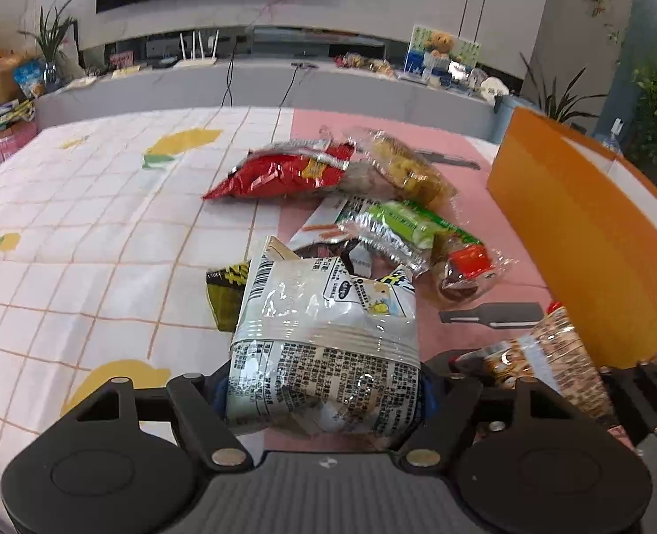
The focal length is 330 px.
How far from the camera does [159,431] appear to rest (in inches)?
5.25

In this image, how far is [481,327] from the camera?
212 millimetres

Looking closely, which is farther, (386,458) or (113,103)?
(113,103)

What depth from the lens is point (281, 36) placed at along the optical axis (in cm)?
141.0

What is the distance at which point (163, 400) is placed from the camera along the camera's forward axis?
0.266ft

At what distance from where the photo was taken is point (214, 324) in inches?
7.85

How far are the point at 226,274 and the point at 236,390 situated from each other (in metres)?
0.083

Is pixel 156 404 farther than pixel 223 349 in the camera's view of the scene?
No

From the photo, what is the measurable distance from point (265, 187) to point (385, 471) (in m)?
0.250

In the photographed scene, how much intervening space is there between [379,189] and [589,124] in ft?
8.201

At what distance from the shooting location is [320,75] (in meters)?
1.328

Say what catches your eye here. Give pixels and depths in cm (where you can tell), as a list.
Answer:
- red label (464, 270): 19.6 cm
- red chip bag (282, 175): 26.3 cm
- white snack bag (326, 337)
- white checked cloth (82, 235): 24.1 cm
- green pack (397, 230): 21.7 cm
- grey counter (282, 88): 136.3 cm

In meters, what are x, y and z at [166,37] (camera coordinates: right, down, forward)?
(-0.865, -1.245, 1.300)

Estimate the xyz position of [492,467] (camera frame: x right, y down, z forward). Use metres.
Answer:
(0.033, 0.040, 0.052)

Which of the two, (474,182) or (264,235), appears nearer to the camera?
(264,235)

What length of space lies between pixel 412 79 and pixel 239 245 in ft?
5.106

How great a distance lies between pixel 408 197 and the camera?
0.945ft

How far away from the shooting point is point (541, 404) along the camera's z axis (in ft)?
0.238
